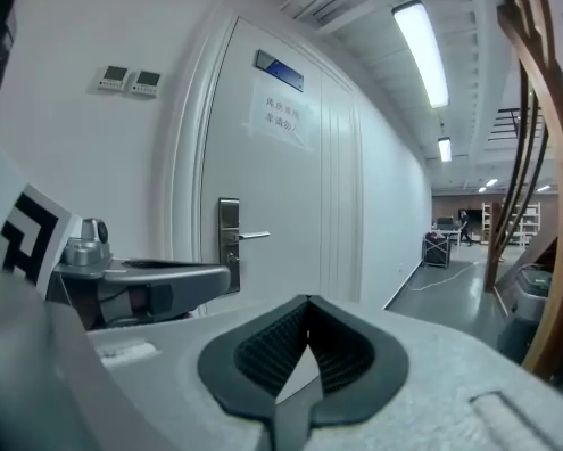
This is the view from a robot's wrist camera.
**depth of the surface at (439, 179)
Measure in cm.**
The surface at (439, 179) sits about 280.4 cm away.

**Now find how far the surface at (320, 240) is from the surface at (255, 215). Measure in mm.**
380 mm or so.

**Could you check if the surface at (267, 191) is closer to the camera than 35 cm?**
no

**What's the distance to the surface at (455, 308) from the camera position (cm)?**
About 131.4 cm from the camera.

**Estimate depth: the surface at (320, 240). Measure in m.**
Around 0.852 m.

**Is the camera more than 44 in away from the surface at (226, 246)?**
no

